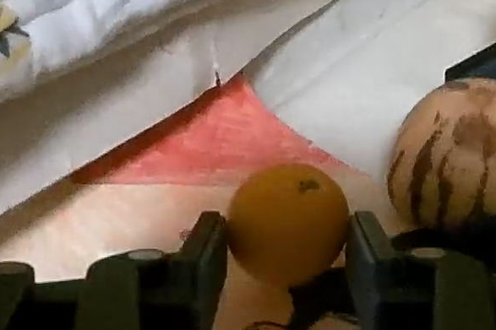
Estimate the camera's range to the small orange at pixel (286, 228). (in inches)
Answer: 6.2 in
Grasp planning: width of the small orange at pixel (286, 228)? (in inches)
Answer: 1.3 in
